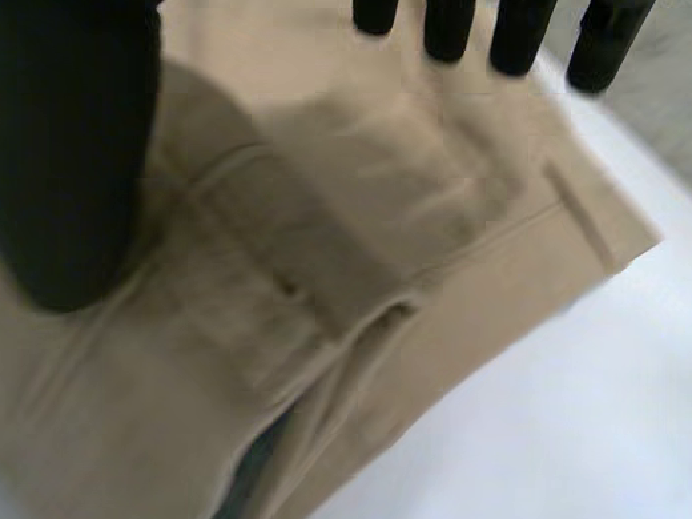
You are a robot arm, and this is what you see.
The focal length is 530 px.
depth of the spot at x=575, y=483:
199 millimetres
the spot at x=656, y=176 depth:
492 millimetres
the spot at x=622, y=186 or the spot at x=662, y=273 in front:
The spot at x=662, y=273
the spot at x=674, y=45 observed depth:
490 millimetres
